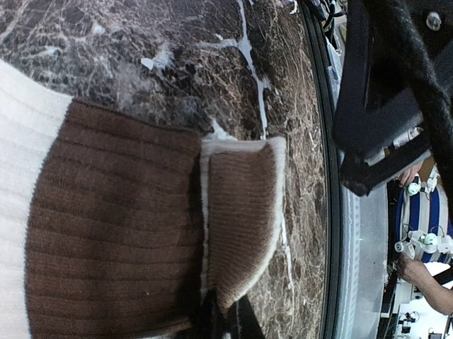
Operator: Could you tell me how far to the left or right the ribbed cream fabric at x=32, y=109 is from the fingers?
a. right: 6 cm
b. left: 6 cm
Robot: b
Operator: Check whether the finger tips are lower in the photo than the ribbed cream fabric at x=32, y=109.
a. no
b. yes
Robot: b
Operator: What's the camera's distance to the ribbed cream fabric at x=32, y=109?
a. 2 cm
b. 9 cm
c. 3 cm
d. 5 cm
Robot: d
